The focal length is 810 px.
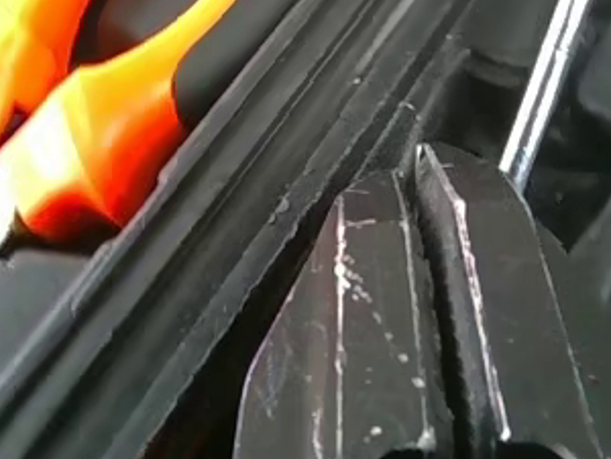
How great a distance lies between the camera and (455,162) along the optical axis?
96 millimetres

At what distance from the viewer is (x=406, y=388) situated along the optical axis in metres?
0.060

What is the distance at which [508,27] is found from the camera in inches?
4.45

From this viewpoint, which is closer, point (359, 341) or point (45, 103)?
point (359, 341)

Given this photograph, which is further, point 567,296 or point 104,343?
point 104,343

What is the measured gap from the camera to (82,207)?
10.5 centimetres

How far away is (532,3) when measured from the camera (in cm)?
11.4

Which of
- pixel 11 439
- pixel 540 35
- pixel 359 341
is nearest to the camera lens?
pixel 359 341

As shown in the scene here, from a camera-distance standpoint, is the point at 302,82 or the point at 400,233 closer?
the point at 400,233

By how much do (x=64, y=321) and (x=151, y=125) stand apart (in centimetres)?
2.8

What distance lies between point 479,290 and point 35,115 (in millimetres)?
70

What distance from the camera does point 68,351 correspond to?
0.093 m

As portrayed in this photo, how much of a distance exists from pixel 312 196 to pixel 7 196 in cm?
4.1

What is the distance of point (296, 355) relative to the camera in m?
0.064

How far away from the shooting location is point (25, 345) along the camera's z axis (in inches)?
3.71

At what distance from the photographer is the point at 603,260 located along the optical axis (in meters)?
0.100

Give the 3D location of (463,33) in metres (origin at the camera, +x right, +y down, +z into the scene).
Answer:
(0.023, -0.028, 0.112)

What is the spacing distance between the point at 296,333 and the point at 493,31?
0.066m

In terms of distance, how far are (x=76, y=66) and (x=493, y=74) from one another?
0.064 m

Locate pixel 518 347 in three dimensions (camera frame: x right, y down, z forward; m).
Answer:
(0.016, 0.009, 0.062)

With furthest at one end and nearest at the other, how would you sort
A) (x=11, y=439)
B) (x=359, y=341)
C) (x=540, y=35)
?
(x=540, y=35), (x=11, y=439), (x=359, y=341)

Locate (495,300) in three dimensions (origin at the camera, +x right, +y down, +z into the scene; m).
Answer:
(0.015, 0.006, 0.065)

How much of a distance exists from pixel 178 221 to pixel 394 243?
0.110 feet
